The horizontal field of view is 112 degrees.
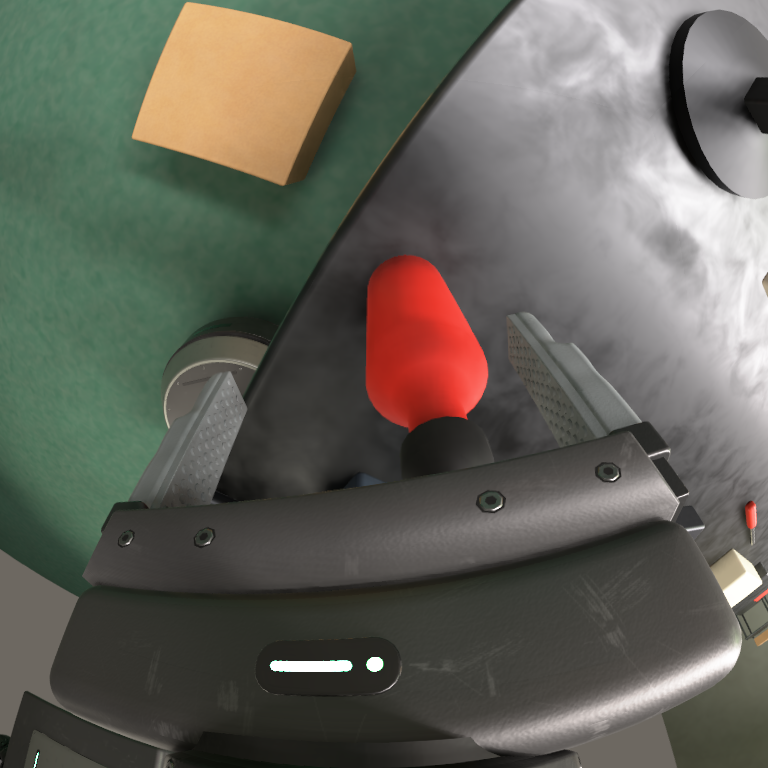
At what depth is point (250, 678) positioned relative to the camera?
0.039 m

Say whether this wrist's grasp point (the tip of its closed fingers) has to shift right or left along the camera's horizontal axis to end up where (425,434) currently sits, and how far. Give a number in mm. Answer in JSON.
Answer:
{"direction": "right", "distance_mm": 21}

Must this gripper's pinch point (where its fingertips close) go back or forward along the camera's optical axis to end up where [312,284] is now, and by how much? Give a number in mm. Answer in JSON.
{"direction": "forward", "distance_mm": 162}

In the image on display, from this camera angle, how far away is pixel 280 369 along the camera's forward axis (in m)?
0.355

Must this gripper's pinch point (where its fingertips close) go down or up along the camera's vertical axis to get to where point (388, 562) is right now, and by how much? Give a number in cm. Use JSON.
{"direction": "down", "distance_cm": 3.4}

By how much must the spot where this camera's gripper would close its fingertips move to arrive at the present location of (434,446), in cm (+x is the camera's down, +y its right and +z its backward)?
(3.0, 2.4, 1.7)

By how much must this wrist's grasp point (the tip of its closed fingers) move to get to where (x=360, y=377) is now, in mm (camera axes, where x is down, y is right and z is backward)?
(2, -16, -210)

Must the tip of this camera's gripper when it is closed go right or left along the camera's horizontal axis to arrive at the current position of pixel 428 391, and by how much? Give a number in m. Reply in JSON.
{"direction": "right", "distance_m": 0.025}

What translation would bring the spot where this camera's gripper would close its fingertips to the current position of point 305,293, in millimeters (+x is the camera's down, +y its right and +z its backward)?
(-68, -60, -166)

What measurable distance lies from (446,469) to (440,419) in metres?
0.021

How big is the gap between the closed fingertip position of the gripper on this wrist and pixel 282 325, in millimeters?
208

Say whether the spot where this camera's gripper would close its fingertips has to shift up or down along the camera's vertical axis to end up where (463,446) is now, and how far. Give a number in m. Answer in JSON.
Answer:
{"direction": "down", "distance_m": 0.030}

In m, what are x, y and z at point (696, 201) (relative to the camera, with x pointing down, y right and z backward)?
(-0.177, 0.304, -0.266)

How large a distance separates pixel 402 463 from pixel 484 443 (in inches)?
1.24

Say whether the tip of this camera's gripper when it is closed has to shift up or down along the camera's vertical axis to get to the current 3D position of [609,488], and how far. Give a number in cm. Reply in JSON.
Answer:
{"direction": "down", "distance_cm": 2.5}

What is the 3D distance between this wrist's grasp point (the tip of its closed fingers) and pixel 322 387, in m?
0.221

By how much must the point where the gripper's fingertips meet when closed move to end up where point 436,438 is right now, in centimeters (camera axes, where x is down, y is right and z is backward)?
(2.7, 2.5, 1.6)

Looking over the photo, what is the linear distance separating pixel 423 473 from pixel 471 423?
2.7cm

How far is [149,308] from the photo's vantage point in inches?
46.35

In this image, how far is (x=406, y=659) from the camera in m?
0.039
